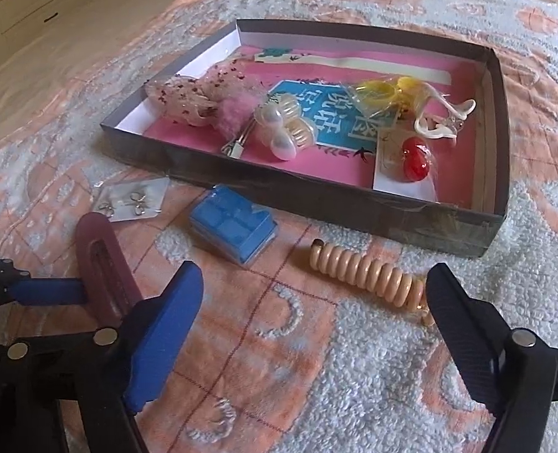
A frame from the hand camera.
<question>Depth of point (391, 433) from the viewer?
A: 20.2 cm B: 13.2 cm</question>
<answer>B</answer>
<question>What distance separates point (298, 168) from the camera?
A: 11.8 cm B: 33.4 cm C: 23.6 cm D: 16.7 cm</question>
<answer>C</answer>
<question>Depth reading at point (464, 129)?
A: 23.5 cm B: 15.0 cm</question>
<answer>A</answer>
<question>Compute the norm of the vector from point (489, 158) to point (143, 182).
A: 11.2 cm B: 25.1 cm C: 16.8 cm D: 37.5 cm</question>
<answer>B</answer>
